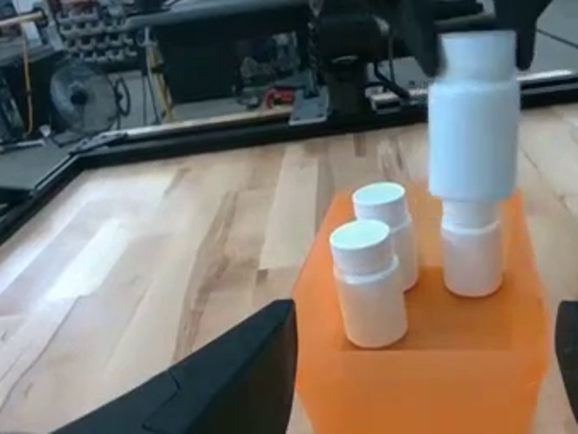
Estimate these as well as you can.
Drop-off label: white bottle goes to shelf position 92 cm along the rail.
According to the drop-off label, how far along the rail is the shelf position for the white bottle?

The label puts it at 92 cm along the rail.

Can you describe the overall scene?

Several white bottles with white caps are gathered at a bright orange object on a light wooden tabletop. Dark gripper parts show at the edges of the view, and a cluttered work area with a fan is in the background.

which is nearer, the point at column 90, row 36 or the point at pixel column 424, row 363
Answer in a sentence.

The point at pixel column 424, row 363 is nearer.

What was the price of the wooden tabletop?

Can't tell from the photo.

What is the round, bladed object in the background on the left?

A fan.

